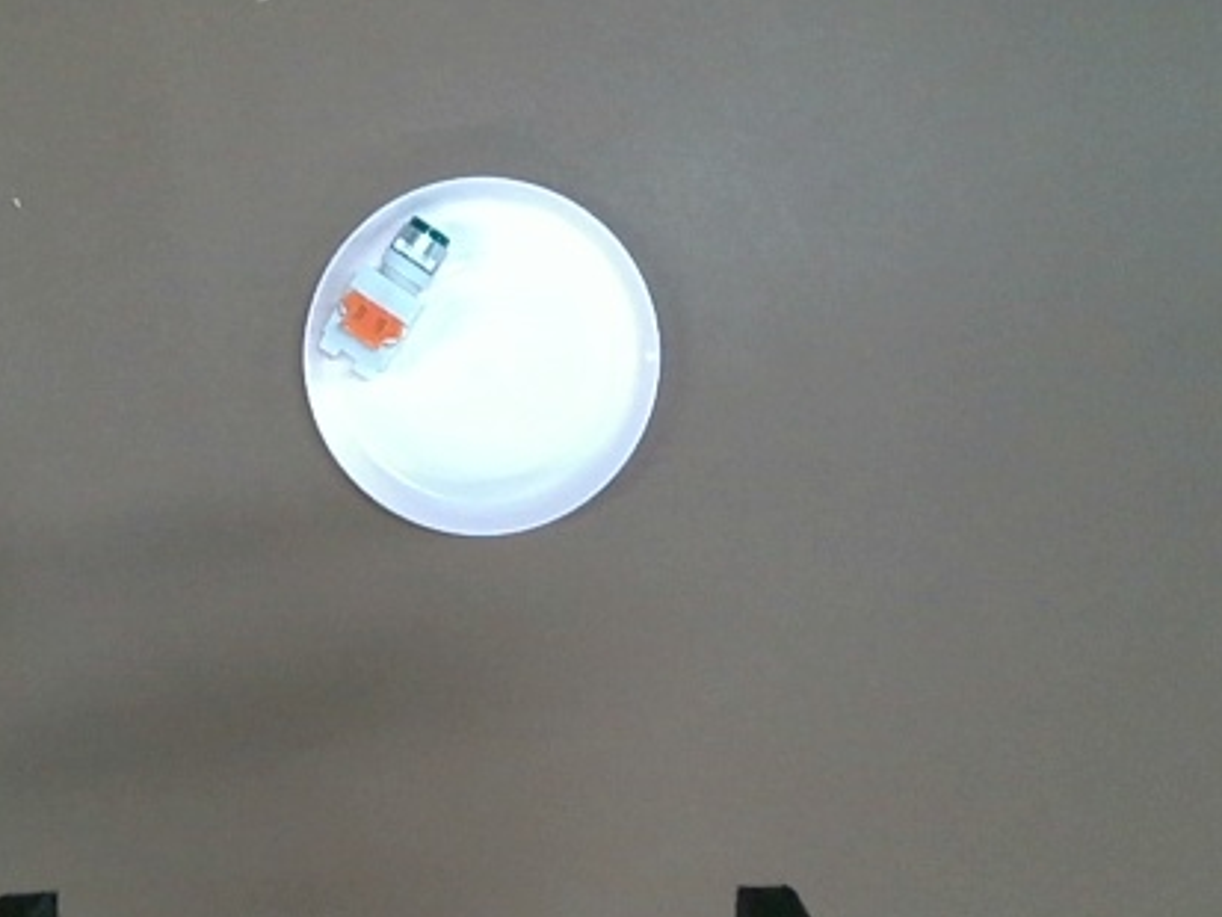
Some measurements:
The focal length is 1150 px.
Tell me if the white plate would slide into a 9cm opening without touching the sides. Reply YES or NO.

NO

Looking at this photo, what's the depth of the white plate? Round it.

Roughly 61cm from the viewpoint.

